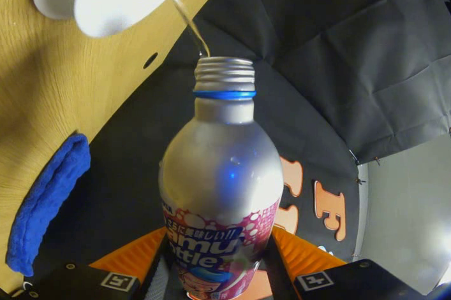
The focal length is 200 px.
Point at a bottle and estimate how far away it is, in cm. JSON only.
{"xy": [221, 165], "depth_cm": 7.8}
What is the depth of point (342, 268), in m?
0.06
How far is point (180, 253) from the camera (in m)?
0.10
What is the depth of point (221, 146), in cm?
8.2
